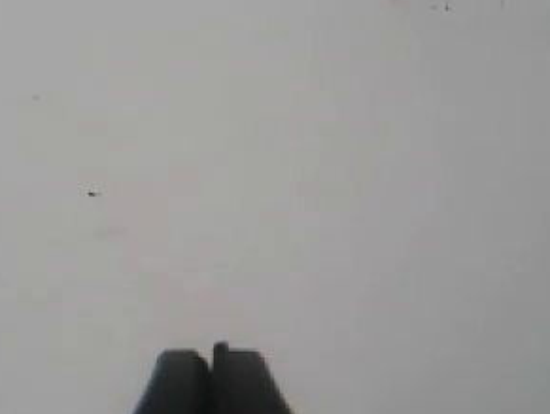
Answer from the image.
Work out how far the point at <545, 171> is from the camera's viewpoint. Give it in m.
approx. 0.280 meters
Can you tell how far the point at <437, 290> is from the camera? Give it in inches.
approx. 10.0 inches
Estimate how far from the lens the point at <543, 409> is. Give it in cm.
approx. 23.1 centimeters
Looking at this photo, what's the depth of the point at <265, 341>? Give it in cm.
approx. 24.4 centimeters
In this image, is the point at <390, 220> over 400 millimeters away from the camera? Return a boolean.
false
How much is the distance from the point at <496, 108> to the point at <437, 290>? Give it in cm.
approx. 7.3 centimeters
